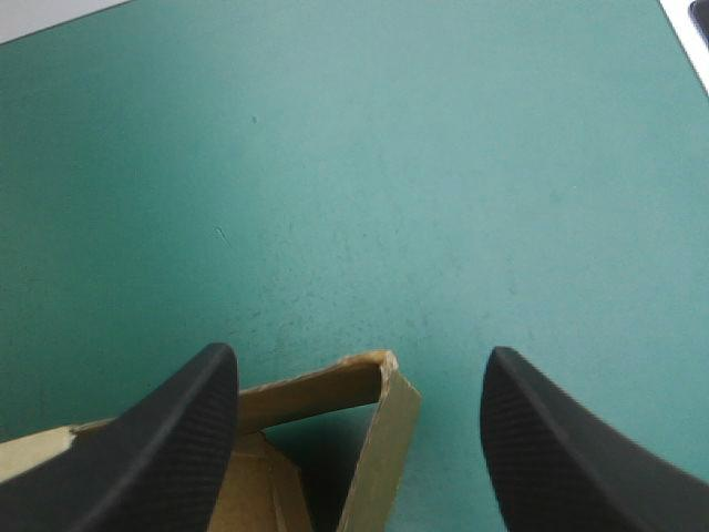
Query: Fingertips: closer than 60 cm to the teal-green cover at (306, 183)?
(1) No
(2) Yes
Result: 2
